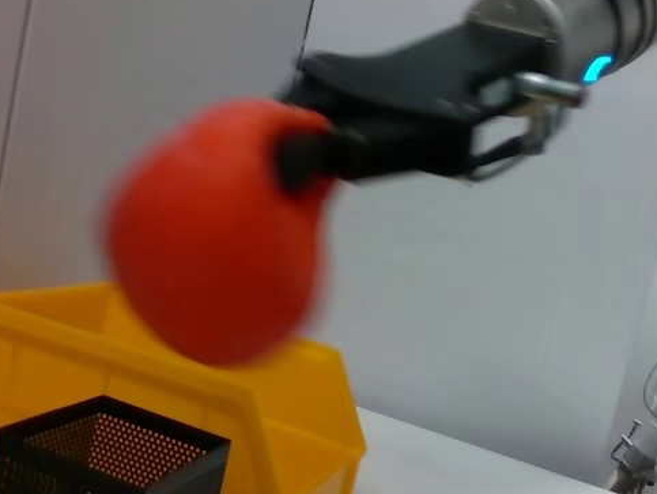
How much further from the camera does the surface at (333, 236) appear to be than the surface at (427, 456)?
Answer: approx. 5.2 inches
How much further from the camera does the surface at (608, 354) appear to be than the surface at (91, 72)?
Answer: approx. 9.0 inches
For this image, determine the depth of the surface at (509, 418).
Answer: approx. 32.9 inches
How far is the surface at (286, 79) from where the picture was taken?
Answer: approx. 34.1 inches
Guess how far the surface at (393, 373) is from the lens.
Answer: approx. 34.2 inches
